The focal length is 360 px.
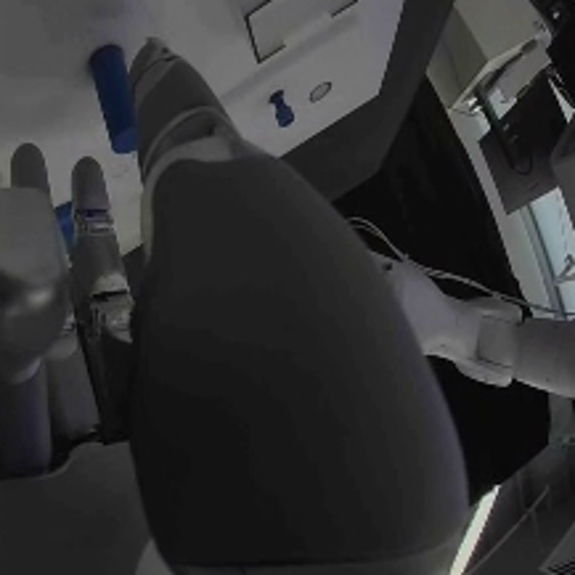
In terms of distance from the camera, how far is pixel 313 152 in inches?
17.40

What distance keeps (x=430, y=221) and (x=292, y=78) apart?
1.350 m

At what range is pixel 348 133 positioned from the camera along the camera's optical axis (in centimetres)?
44.9

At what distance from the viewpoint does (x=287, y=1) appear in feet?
0.505

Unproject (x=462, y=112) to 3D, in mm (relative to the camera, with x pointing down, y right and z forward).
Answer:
(-625, 882, 1601)

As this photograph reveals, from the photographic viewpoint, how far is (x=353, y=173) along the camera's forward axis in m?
0.670

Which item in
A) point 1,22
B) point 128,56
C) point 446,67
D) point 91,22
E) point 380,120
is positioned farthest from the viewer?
point 446,67

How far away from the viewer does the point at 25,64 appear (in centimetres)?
10.2

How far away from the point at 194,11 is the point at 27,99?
0.293 feet

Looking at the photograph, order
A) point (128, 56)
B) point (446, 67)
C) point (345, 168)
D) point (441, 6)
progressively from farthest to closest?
point (446, 67) > point (345, 168) > point (441, 6) > point (128, 56)

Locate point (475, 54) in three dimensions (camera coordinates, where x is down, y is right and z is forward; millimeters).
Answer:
(-697, 812, 1276)

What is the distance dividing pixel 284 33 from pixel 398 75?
0.252 meters

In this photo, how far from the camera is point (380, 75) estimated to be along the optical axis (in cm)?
34.5

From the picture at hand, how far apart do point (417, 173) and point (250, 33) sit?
1441 millimetres

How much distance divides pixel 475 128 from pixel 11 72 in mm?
2000

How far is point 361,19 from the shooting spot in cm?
23.7

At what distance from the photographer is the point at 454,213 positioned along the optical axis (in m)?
1.457

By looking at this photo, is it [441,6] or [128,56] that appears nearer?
[128,56]

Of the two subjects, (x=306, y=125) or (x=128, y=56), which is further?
(x=306, y=125)

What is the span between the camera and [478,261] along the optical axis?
4.767ft

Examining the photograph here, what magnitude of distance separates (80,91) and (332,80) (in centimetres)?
21.5

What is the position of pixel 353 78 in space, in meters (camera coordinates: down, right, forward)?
(-0.150, 0.069, 0.313)

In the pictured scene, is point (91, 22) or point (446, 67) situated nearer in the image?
point (91, 22)
